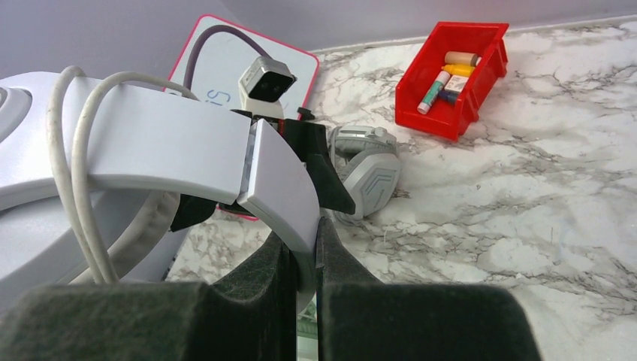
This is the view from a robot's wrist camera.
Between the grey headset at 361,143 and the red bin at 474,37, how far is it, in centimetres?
It comes to 25.3 cm.
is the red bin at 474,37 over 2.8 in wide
Yes
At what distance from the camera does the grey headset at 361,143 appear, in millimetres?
523 mm, roughly.
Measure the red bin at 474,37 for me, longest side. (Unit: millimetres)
Somewhere around 188 mm.
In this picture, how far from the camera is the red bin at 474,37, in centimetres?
That's 52.7 cm.
